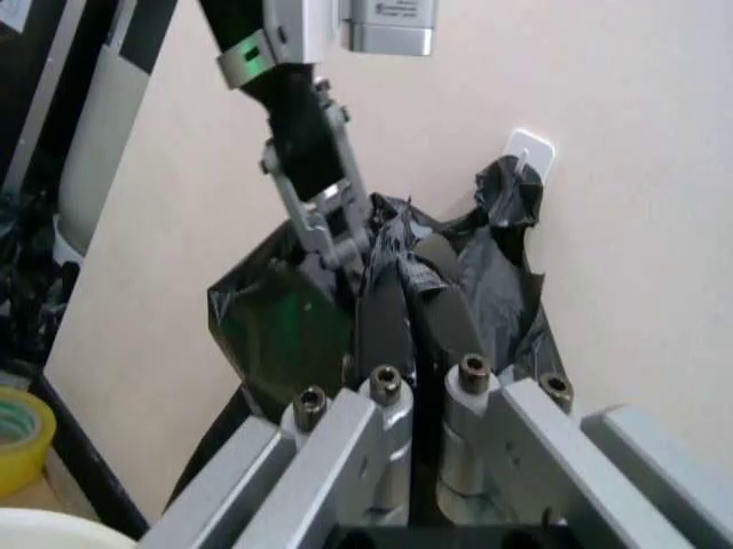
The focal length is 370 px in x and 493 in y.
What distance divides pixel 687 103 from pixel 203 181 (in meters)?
0.613

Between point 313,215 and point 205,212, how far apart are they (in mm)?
447

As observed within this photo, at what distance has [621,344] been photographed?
0.367 metres

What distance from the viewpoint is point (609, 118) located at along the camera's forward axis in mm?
388

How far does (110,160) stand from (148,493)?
661 mm

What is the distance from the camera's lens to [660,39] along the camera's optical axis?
37.8 cm

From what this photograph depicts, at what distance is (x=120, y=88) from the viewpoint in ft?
2.999

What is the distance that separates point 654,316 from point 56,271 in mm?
1166

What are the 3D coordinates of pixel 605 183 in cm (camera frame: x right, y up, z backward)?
(25.5, 7.2, -38.5)

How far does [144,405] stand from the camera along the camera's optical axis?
583 millimetres

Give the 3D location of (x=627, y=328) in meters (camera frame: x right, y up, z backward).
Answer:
(0.265, -0.040, -0.367)

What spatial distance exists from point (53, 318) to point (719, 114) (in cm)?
111.6

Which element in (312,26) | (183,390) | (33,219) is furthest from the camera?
(33,219)

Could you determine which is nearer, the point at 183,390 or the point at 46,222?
the point at 183,390

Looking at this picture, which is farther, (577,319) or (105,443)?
(105,443)

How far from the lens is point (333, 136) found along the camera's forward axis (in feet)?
0.558

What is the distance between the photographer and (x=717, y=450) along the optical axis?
13.16 inches

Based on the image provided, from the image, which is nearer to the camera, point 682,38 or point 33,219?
point 682,38

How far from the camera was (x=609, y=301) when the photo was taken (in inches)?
14.72

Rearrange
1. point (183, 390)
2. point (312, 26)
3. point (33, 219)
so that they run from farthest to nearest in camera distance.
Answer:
point (33, 219), point (183, 390), point (312, 26)

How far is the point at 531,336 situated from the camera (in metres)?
0.343

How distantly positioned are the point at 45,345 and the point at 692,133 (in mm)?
1072

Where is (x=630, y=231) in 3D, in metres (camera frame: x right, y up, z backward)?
(0.273, 0.033, -0.373)
